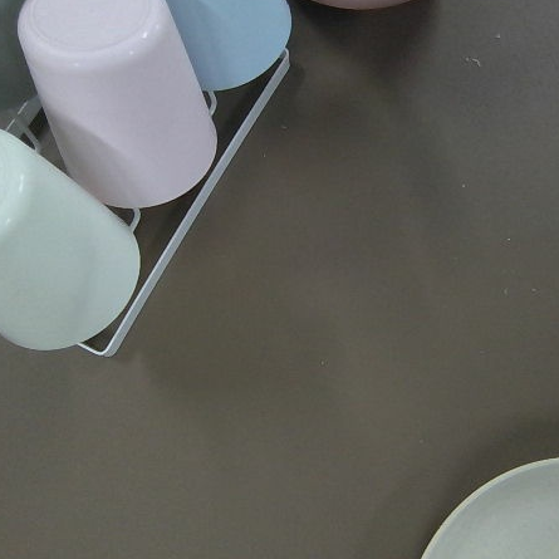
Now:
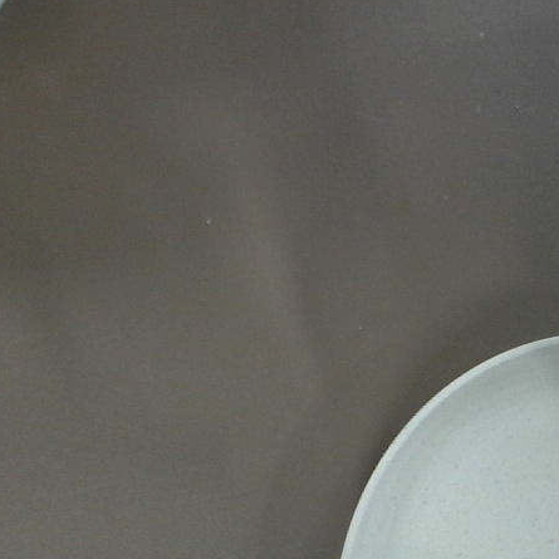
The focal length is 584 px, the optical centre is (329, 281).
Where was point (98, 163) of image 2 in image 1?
[253, 323]
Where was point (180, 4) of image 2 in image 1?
[309, 218]
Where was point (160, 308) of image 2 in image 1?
[288, 421]
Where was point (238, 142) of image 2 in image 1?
[343, 311]
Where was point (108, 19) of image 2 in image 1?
[263, 228]
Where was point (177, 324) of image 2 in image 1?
[299, 433]
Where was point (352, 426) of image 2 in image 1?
[413, 511]
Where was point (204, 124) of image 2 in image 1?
[321, 299]
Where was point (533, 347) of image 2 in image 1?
[539, 464]
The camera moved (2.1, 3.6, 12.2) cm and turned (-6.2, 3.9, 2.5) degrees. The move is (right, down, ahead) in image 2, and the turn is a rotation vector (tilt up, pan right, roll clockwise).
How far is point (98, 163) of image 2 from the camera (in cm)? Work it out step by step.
In image 1: (253, 323)
Lens distortion: small
With the camera's turn undone = (253, 323) rotated by (6.2, -3.9, -2.5) degrees = (213, 264)
Parallax in x = 213 − 98 = 115 px
Pixels from centre = 213 − 329 = -116 px
Depth = (focal length × move right − pixels from centre × move ahead) ÷ parallax = (584 × 2.1 − (-116) × 12.2) ÷ 115 = (1226.4 − (-1415.2)) ÷ 115 = 2641.6 ÷ 115 = 23.0 cm
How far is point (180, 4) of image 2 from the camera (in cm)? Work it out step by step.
In image 1: (309, 218)
Lens distortion: small
With the camera's turn undone = (309, 218) rotated by (6.2, -3.9, -2.5) degrees = (264, 154)
Parallax in y = 154 − 4 = 150 px
Pixels from centre = 154 − 281 = -127 px
Depth = (focal length × move down − pixels from centre × move ahead) ÷ parallax = (584 × 3.6 − (-127) × 12.2) ÷ 150 = (2102.4 − (-1549.4)) ÷ 150 = 3651.8 ÷ 150 = 24.3 cm
